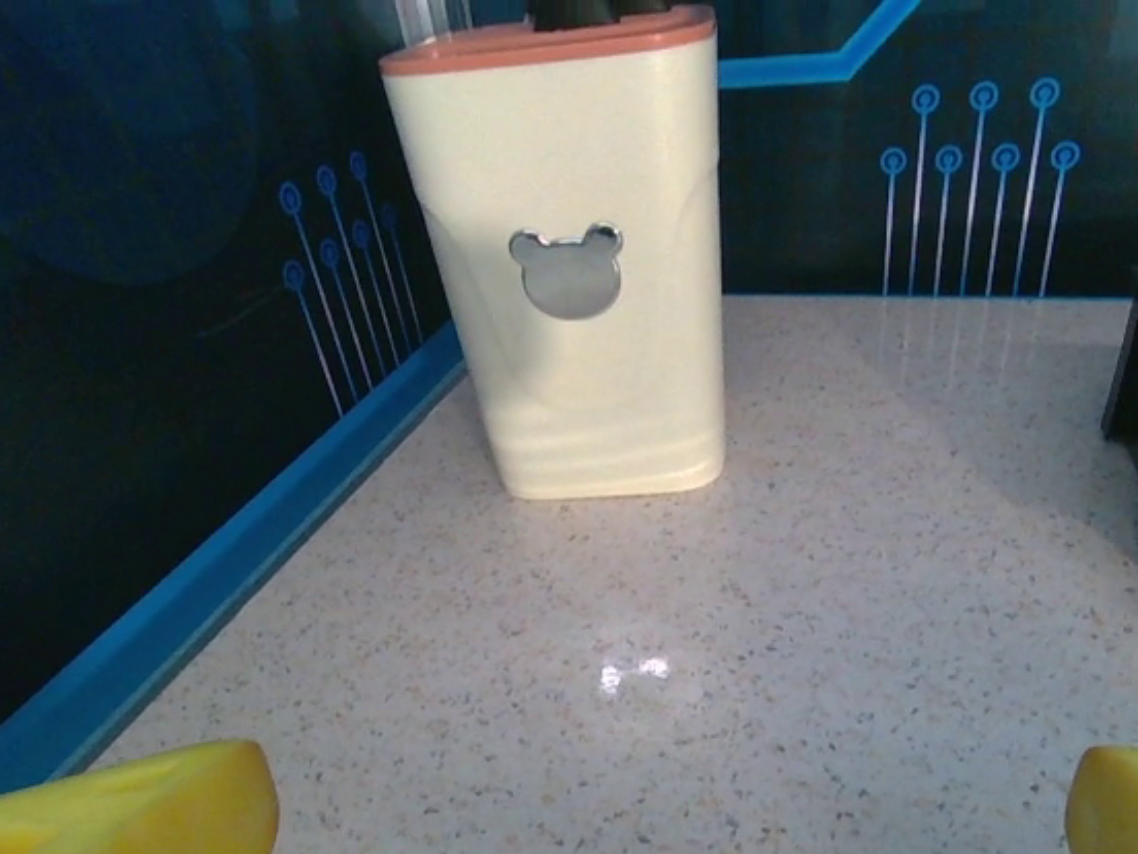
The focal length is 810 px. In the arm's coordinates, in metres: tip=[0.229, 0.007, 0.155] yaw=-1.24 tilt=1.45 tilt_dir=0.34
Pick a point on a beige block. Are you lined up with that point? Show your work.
Beige block: at (594, 269)
Spot straight below the gripper: below the image
Offset right in the image ≈ -0.035 m
Offset up in the image ≈ 0.272 m
Image right, in the arm's axes = (cos(yaw), sin(yaw)) = (cos(-1.24), sin(-1.24)) = (0.325, -0.946)
Image up, in the arm's axes = (-sin(yaw), cos(yaw)) = (0.946, 0.325)
Move = offset right × image right + offset up × image up = -0.035 × (0.325, -0.946) + 0.272 × (0.946, 0.325) = (0.246, 0.122) m
Goal = tip + move = (0.229, 0.007) + (0.246, 0.122) = (0.475, 0.129) m
Distance to move = √(0.246² + 0.122²) = 0.275 m
Lined up (within 0.02 m)? 0.275 ≥ 0.02, so no
